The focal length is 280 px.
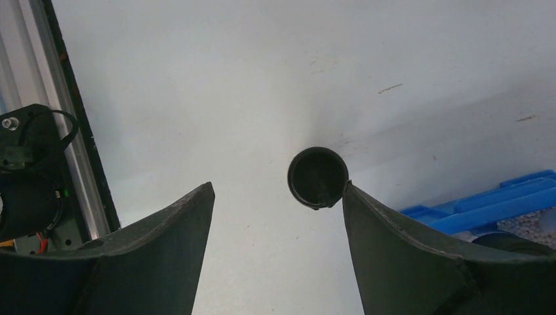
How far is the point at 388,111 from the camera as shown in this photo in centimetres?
28.9

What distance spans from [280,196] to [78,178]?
21.5 centimetres

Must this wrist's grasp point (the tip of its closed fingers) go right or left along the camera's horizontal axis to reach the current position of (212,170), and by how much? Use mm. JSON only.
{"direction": "left", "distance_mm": 70}

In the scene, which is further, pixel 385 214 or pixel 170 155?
pixel 170 155

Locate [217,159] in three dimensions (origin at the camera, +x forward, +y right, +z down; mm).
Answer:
(296, -66, 2)

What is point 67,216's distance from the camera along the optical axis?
0.951 ft

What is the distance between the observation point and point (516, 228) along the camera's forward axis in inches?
9.58

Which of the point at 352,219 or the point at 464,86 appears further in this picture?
the point at 464,86

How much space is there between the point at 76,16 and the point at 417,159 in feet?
1.301

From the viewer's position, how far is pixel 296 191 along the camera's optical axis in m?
0.188

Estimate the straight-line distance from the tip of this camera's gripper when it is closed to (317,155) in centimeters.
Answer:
5.1

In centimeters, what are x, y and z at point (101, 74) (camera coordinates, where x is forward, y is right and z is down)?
(30.4, -19.4, -9.0)

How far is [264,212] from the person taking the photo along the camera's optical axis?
0.960 ft

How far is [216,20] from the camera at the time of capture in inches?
11.78

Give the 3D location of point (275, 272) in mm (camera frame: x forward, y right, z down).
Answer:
(291, -5, 118)

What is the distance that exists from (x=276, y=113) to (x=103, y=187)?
0.667ft

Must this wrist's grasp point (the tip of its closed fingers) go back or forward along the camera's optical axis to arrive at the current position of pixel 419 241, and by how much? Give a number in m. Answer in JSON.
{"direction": "back", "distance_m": 0.074}

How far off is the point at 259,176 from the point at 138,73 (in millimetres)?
171

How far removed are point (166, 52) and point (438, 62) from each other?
0.284 meters

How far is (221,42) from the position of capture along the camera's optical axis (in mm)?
299

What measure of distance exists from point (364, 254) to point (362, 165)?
7.40 inches

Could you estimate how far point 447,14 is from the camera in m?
0.289

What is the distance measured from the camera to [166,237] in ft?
0.286

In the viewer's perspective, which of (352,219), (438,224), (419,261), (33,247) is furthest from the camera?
(33,247)

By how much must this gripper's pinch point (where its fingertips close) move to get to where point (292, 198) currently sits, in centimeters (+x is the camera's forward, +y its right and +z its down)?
(14.2, 1.4, 2.5)

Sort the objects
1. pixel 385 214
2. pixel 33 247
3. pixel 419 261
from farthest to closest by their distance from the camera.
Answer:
pixel 33 247 > pixel 385 214 > pixel 419 261

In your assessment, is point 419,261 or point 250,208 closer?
point 419,261
